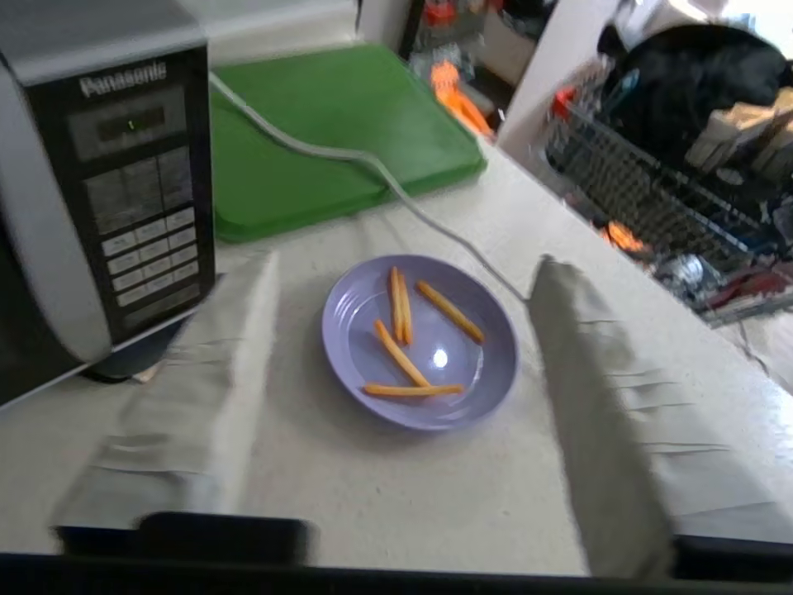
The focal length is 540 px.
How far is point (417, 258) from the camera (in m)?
0.590
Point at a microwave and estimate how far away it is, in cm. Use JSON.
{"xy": [19, 253], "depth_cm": 30.4}
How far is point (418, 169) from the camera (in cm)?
68.4
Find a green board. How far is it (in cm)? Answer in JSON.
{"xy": [342, 96], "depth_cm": 74.1}
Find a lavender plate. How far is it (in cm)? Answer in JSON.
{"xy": [453, 360], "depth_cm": 55.0}
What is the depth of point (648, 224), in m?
1.123
